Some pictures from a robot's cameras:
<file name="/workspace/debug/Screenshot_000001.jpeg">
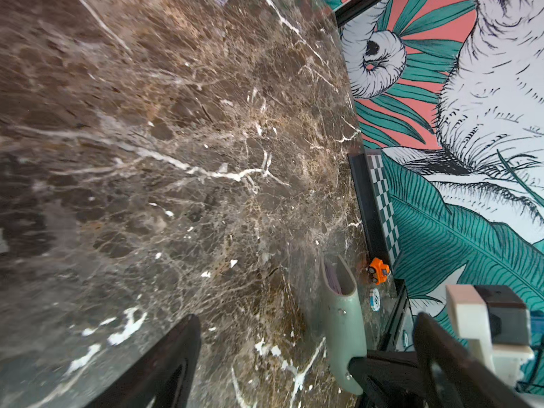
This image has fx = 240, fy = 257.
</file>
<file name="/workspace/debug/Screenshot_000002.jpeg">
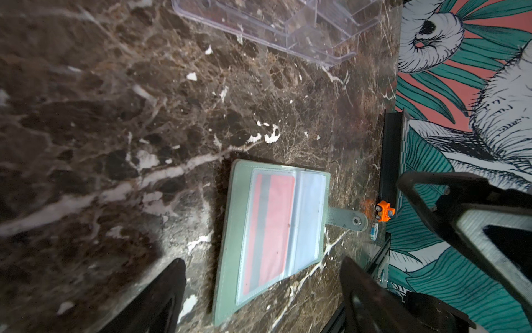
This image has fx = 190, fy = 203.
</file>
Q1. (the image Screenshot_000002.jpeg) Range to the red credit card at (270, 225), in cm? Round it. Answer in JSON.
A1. {"value_cm": 16}

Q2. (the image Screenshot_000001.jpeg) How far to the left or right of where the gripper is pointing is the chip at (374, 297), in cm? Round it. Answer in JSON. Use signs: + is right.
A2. {"right_cm": 14}

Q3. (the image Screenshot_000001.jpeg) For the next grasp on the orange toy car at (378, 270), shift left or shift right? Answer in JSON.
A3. {"value": "right"}

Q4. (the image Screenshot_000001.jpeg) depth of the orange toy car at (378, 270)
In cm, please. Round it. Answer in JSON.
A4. {"value_cm": 47}

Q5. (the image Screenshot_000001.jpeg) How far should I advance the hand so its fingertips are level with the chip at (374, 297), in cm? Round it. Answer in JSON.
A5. {"value_cm": 26}

